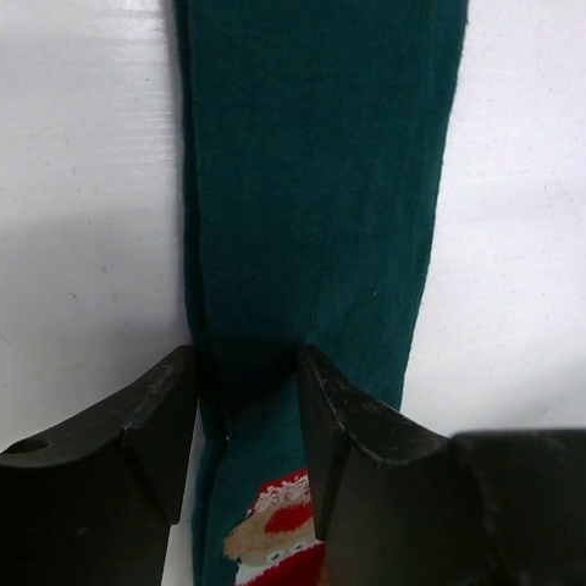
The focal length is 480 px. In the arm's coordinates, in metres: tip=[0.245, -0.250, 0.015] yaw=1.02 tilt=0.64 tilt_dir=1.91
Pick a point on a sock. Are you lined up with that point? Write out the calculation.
Sock: at (316, 103)
Going straight down, the gripper lands at: (245, 351)
Gap right in the image ≈ 0.022 m
Gap up in the image ≈ 0.072 m
Image right, in the arm's axes = (cos(yaw), sin(yaw)) = (cos(1.02), sin(1.02)) = (0.523, 0.852)
Image up, in the arm's axes = (-sin(yaw), cos(yaw)) = (-0.852, 0.523)
Move = gap right × image right + gap up × image up = 0.022 × (0.523, 0.852) + 0.072 × (-0.852, 0.523) = (-0.050, 0.056) m
Goal = tip + move = (0.245, -0.250) + (-0.050, 0.056) = (0.195, -0.194) m
Length of the move = √((-0.050)² + 0.056²) = 0.075 m
Lined up (within 0.02 m)? 0.075 ≥ 0.02, so no
